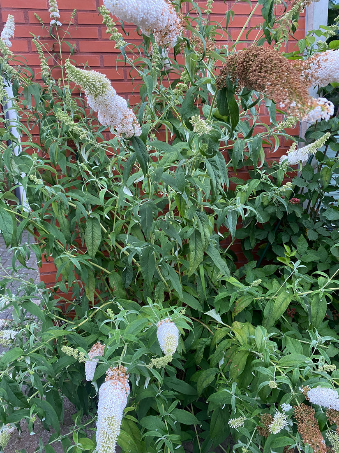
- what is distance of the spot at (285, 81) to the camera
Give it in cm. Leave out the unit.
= 71.5
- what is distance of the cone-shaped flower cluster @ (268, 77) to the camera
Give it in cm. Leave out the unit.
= 73.2
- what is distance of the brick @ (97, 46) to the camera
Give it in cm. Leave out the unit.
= 178.9
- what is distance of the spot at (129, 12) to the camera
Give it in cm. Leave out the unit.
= 81.0
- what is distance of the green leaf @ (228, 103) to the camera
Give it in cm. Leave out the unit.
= 86.0
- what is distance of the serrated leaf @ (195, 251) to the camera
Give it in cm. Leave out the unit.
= 113.6
